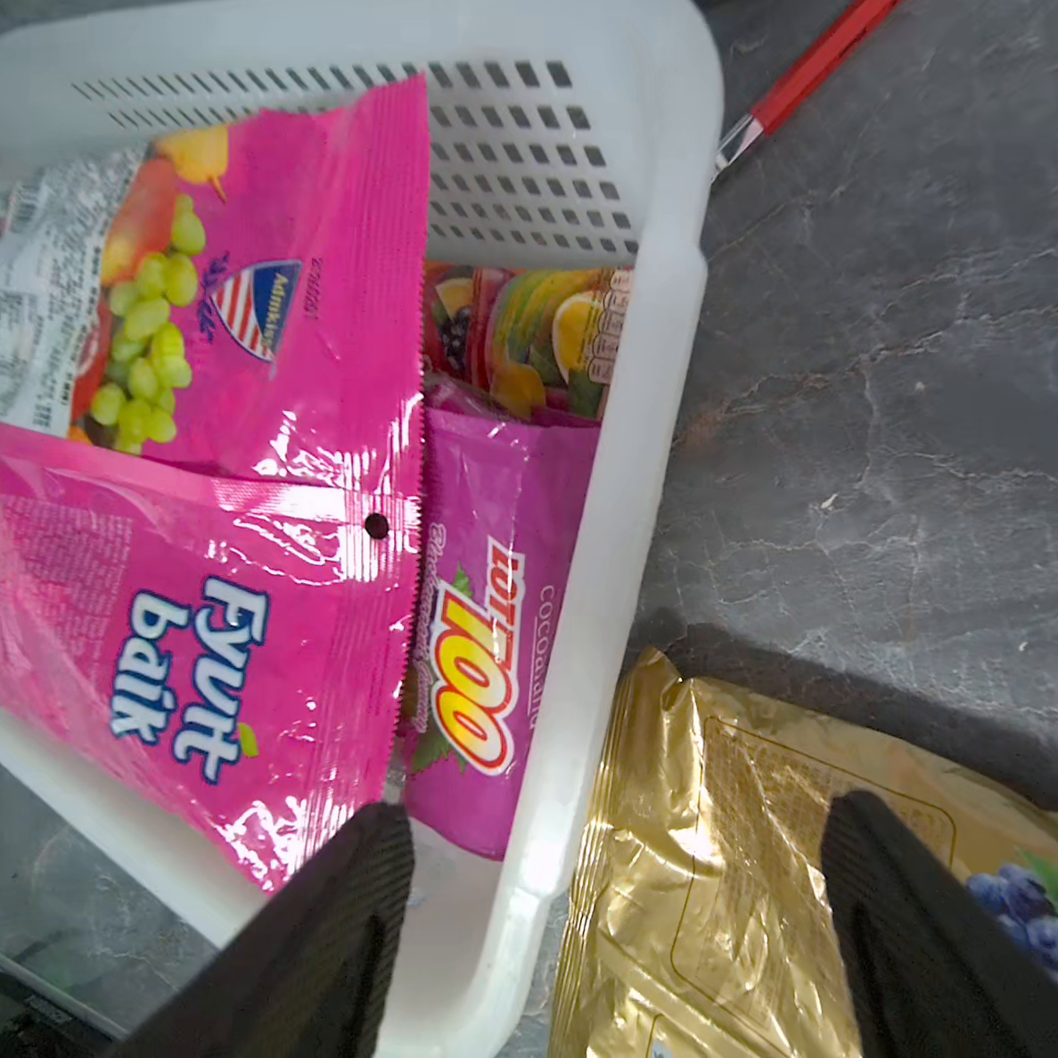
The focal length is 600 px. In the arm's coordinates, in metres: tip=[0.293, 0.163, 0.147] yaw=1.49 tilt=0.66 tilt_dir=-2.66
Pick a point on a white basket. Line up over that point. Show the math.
White basket: at (572, 79)
Going straight down, the gripper lands at: (751, 698)
Error right in the picture: about -0.033 m
Error up in the picture: about 0.163 m
Picture right, in the arm's axes = (cos(yaw), sin(yaw)) = (cos(1.49), sin(1.49)) = (0.081, 0.997)
Picture up, in the arm's axes = (-sin(yaw), cos(yaw)) = (-0.997, 0.081)
Move = error right * picture right + error up * picture up = -0.033 * (0.081, 0.997) + 0.163 * (-0.997, 0.081) = (-0.165, -0.020) m
Goal = tip + move = (0.293, 0.163) + (-0.165, -0.020) = (0.128, 0.143) m
Length of the move = sqrt((-0.165)^2 + (-0.020)^2) = 0.166 m
Lined up already (within 0.02 m)? 0.166 >= 0.02, so no
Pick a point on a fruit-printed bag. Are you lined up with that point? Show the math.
Fruit-printed bag: at (175, 614)
Going straight down, the gripper lands at: (751, 698)
Error right in the picture: about -0.159 m
Error up in the picture: about 0.026 m
Picture right, in the arm's axes = (cos(yaw), sin(yaw)) = (cos(1.49), sin(1.49)) = (0.081, 0.997)
Picture up, in the arm's axes = (-sin(yaw), cos(yaw)) = (-0.997, 0.081)
Move = error right * picture right + error up * picture up = -0.159 * (0.081, 0.997) + 0.026 * (-0.997, 0.081) = (-0.039, -0.156) m
Goal = tip + move = (0.293, 0.163) + (-0.039, -0.156) = (0.254, 0.007) m
Length of the move = sqrt((-0.039)^2 + (-0.156)^2) = 0.161 m
Lined up (within 0.02 m)? 0.161 >= 0.02, so no
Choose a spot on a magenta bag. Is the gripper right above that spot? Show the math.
Magenta bag: at (507, 472)
Going straight down, the gripper lands at: (751, 698)
Error right in the picture: about -0.054 m
Error up in the picture: about 0.065 m
Picture right, in the arm's axes = (cos(yaw), sin(yaw)) = (cos(1.49), sin(1.49)) = (0.081, 0.997)
Picture up, in the arm's axes = (-sin(yaw), cos(yaw)) = (-0.997, 0.081)
Move = error right * picture right + error up * picture up = -0.054 * (0.081, 0.997) + 0.065 * (-0.997, 0.081) = (-0.069, -0.049) m
Goal = tip + move = (0.293, 0.163) + (-0.069, -0.049) = (0.224, 0.114) m
Length of the move = sqrt((-0.069)^2 + (-0.049)^2) = 0.085 m
Lined up (within 0.02 m)? 0.085 >= 0.02, so no
